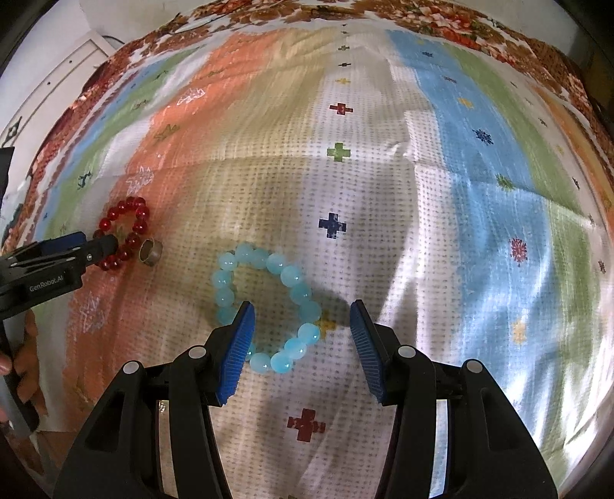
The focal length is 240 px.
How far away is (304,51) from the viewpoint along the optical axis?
0.250 m

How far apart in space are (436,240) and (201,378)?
0.465ft

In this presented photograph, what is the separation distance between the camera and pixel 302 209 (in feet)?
0.480

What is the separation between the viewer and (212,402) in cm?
6.3

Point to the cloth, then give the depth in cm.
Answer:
(441, 214), 13.6 cm

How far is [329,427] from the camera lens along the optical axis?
3.92 inches

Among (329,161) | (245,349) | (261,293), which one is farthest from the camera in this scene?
(329,161)

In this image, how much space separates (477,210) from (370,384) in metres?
0.137

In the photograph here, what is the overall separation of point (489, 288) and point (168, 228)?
22.9 cm

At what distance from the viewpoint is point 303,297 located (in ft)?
0.410

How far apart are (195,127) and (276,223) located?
15.8cm

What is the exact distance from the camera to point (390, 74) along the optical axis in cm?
20.2

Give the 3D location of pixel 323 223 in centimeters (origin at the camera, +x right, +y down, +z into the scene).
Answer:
(1.1, -1.7, 14.1)

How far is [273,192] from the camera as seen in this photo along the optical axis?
154mm

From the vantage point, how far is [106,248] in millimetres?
144

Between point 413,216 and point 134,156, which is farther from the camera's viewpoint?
point 134,156

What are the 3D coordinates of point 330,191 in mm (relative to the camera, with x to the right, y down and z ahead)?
(16, -39, 149)

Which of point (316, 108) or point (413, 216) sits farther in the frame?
point (316, 108)
